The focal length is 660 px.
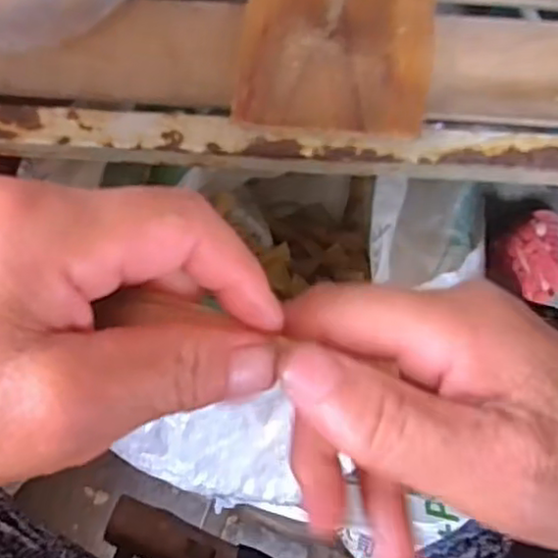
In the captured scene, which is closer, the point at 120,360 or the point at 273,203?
the point at 120,360

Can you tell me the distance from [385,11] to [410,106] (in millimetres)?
55

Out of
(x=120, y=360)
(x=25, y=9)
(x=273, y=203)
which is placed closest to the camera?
(x=120, y=360)

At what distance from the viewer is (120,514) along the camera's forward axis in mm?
452

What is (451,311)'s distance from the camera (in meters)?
0.178

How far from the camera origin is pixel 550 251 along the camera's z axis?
71.2 centimetres

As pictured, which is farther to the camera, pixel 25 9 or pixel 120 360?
pixel 25 9

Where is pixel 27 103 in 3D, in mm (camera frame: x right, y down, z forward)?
(-135, -95, 337)

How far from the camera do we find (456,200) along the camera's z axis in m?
0.461

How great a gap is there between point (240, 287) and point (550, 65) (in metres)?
0.292

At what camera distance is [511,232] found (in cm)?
70.0

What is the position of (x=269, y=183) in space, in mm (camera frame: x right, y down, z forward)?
(-10, -88, 603)

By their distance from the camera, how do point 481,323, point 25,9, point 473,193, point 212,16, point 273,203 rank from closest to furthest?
point 481,323
point 25,9
point 212,16
point 473,193
point 273,203

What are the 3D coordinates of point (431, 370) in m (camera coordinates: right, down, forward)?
(0.039, 0.023, 0.179)

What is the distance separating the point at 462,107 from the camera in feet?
1.225

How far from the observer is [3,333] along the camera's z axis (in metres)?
0.135

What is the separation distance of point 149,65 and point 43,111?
63 millimetres

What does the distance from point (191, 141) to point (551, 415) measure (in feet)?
0.776

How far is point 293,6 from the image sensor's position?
0.351 metres

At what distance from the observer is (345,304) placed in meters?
0.184

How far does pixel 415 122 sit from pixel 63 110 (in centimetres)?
18.9

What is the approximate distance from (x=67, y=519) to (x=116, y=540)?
240 millimetres

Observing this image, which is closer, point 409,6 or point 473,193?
point 409,6
